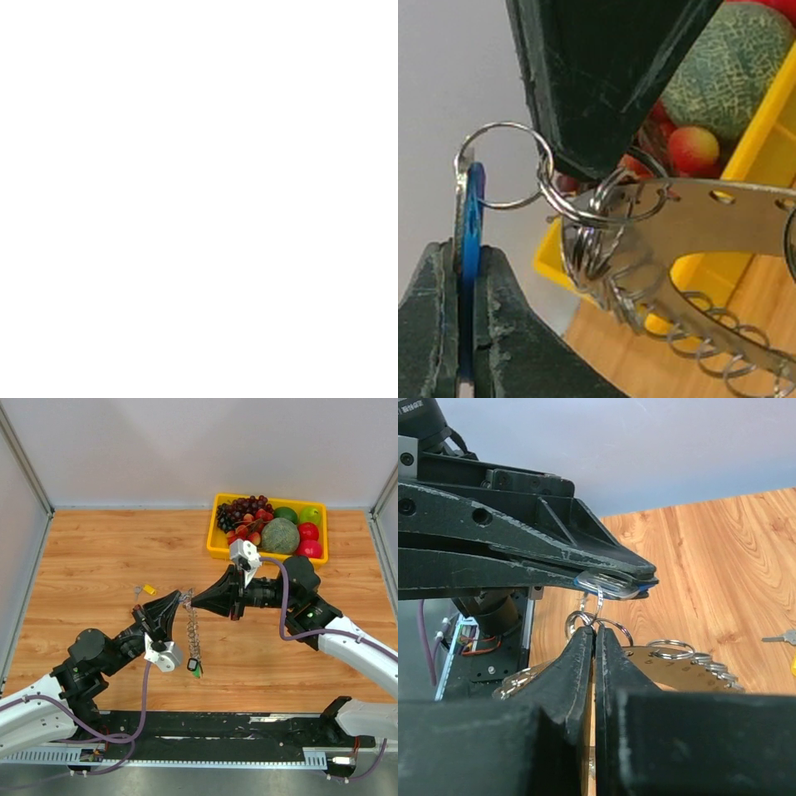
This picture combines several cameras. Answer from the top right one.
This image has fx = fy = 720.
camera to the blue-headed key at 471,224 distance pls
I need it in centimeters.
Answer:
13.2 centimeters
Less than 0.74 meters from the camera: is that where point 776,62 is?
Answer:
yep
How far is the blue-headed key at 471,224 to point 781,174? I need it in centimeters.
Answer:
48.2 centimeters
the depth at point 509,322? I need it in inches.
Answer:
4.0 inches
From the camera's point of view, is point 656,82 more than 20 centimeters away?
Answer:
nope
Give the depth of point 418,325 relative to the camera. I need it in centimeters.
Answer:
9.7 centimeters
